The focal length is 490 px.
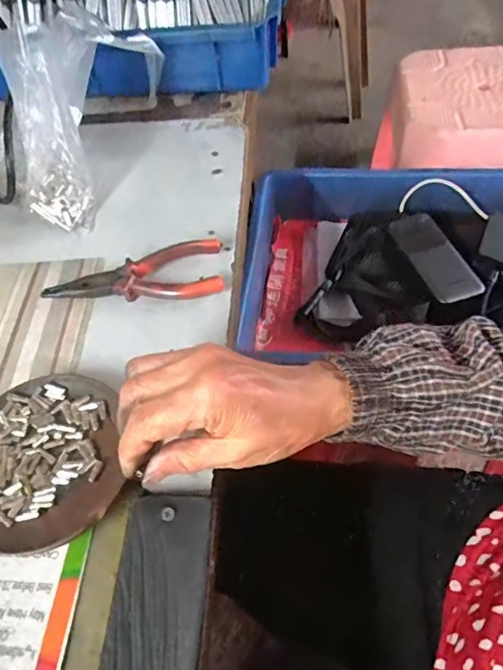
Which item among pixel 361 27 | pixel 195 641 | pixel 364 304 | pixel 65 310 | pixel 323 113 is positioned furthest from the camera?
pixel 323 113

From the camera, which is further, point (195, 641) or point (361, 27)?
point (361, 27)

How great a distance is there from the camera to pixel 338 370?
0.292 meters

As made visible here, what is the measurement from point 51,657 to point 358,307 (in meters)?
0.432

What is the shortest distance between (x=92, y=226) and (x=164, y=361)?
9.32 inches

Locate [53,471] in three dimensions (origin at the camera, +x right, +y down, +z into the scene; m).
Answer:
(-0.124, 0.085, 0.308)

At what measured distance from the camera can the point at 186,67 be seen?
1.798 ft

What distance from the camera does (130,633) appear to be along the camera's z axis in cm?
25.1

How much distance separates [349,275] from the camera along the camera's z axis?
561 millimetres

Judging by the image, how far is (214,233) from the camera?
1.440 ft

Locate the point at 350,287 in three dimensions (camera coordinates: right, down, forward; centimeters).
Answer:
(11.3, -5.4, 56.0)

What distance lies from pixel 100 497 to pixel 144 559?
0.045 m

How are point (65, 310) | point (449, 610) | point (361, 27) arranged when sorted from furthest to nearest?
point (361, 27) > point (65, 310) > point (449, 610)

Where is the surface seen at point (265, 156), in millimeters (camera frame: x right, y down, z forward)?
(54, -674, 1844)

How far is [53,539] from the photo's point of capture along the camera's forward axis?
0.276 metres

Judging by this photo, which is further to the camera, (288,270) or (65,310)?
(288,270)

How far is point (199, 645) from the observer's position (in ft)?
0.817

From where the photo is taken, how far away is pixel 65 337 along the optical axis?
385mm

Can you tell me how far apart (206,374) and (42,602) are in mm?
159

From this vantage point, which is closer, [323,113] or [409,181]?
[409,181]

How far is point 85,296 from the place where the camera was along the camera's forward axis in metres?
0.399

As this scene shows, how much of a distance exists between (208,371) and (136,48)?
0.415 m

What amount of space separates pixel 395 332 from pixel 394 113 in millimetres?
742
